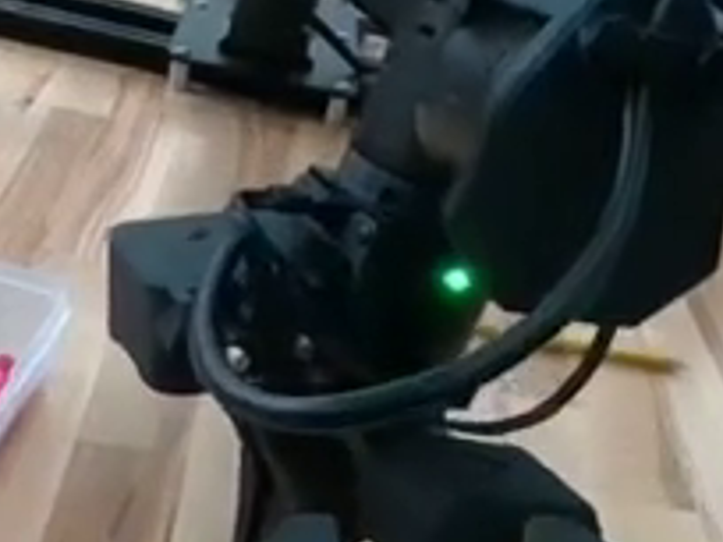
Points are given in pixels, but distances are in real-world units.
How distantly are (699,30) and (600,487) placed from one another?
289 millimetres

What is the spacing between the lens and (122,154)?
664 millimetres

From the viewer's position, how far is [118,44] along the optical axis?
30.83 inches

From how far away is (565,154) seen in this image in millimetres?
244

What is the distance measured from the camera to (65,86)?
0.73m

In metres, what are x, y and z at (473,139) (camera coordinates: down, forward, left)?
(-0.027, 0.242, -0.023)

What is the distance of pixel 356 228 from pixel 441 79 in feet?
0.21

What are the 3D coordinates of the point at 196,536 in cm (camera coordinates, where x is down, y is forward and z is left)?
(9.6, 40.6, 5.9)

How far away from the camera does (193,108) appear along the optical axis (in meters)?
0.74

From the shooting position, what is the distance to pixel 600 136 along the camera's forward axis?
24.5 centimetres

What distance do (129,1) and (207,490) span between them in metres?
0.51

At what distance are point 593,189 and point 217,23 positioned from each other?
24.11 inches

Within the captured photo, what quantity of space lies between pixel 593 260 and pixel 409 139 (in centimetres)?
7.8

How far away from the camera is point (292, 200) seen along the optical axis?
335 millimetres

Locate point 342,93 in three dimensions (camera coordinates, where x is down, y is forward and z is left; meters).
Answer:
(-0.116, 0.777, 0.014)

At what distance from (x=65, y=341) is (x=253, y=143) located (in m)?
0.26

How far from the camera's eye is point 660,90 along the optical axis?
0.24 m

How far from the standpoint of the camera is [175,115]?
28.62 inches
